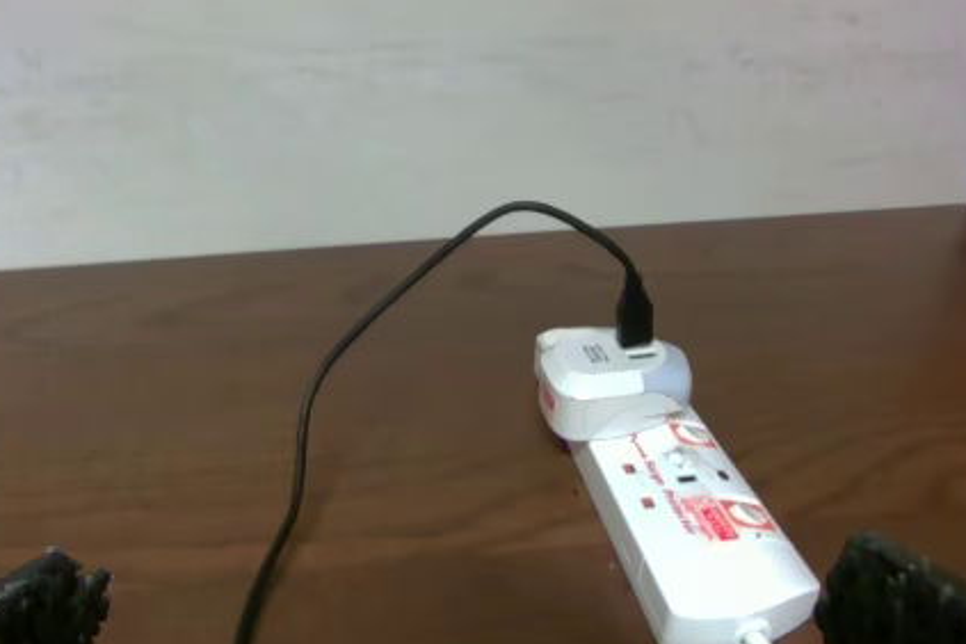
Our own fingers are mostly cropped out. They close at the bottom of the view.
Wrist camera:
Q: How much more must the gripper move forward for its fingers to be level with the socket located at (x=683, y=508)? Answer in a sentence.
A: The forward offset of the socket located at (x=683, y=508) from the gripper's fingertips along the gripper's pointing direction is 18.0 cm.
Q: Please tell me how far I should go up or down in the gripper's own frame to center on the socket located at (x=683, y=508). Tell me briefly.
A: Shift 11.7 cm down.
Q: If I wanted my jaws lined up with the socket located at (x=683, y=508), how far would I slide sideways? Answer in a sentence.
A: I need to move sideways to line up with the socket located at (x=683, y=508), and the move is 10.1 cm to the right.
